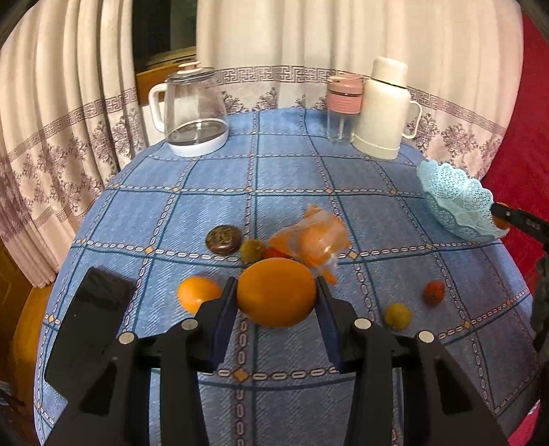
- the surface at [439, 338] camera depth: 15.5cm
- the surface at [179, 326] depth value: 7.2cm
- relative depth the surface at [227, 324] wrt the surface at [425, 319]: -9.2cm
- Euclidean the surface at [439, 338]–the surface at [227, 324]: 21.8cm
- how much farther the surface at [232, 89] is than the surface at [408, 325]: 37.8cm
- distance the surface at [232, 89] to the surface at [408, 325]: 67.8cm
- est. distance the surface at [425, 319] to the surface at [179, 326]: 23.3cm
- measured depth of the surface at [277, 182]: 35.5cm
